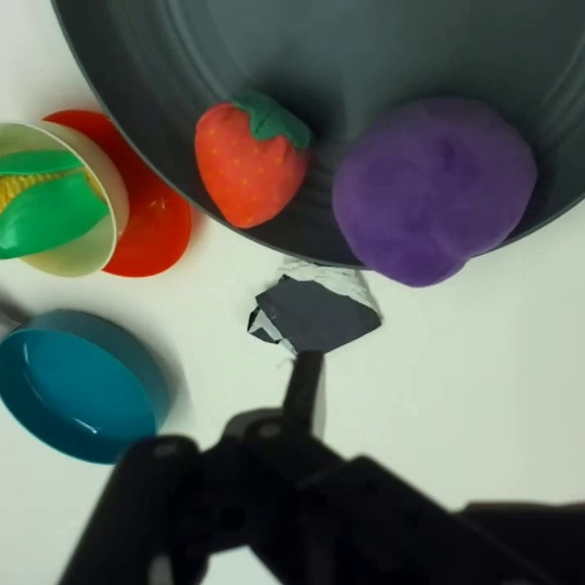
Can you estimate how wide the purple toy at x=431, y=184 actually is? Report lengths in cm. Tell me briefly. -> The real width of the purple toy at x=431, y=184 is roughly 7.9 centimetres.
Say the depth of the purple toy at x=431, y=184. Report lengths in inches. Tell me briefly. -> The distance from the camera to the purple toy at x=431, y=184 is 8.7 inches.
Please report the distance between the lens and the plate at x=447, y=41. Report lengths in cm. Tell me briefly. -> The camera is separated from the plate at x=447, y=41 by 25.2 centimetres.
